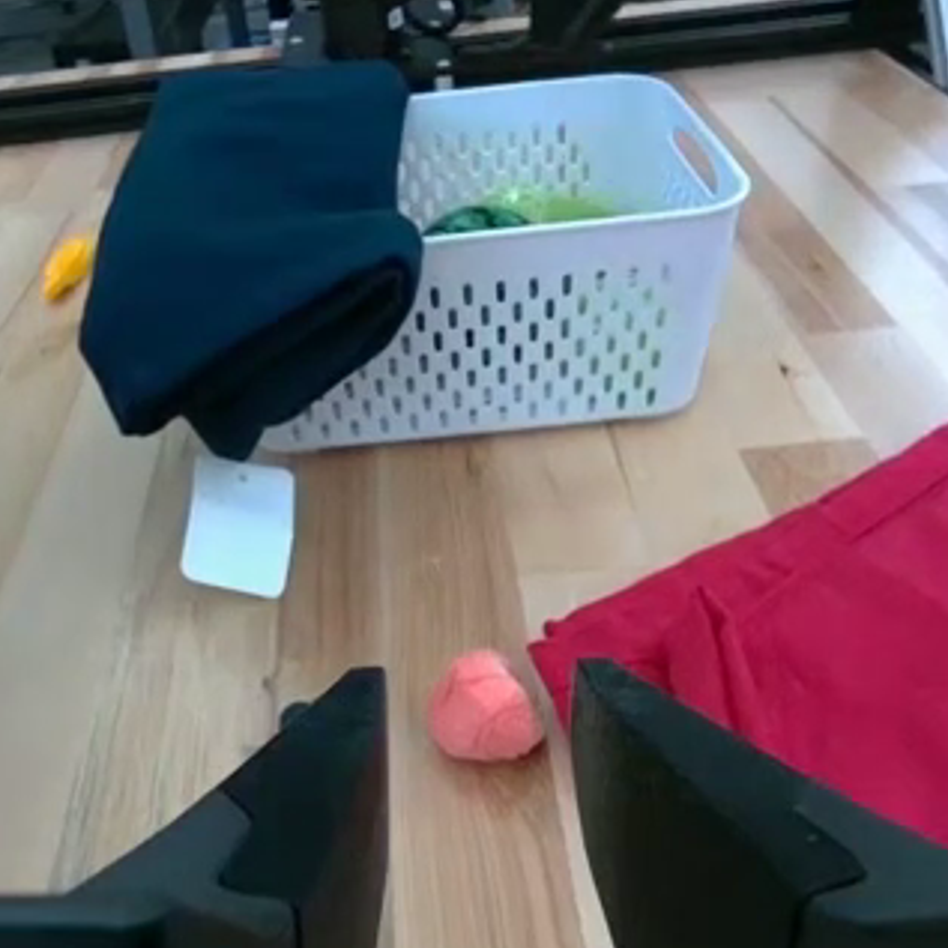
The small white tag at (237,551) narrower than 60 mm?
yes

Assuming the camera doesn't move, which way should the small white tag be pushed sideways so it sits in the horizontal centre of the image?
right

